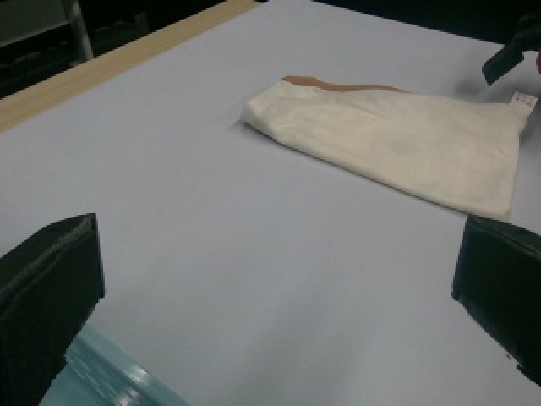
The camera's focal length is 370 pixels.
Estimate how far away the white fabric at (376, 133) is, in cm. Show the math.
Real span ≈ 23.5 cm
Endpoints: (246, 104), (516, 165)
Span in the image = √((516 − 246)² + (165 − 104)²) = 277 px
Depth = focal length × real span ÷ span in the image = 370 × 23.5 ÷ 277 = 31.4 cm
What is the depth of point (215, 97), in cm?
39.0
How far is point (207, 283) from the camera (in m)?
0.234
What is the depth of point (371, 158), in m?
0.314
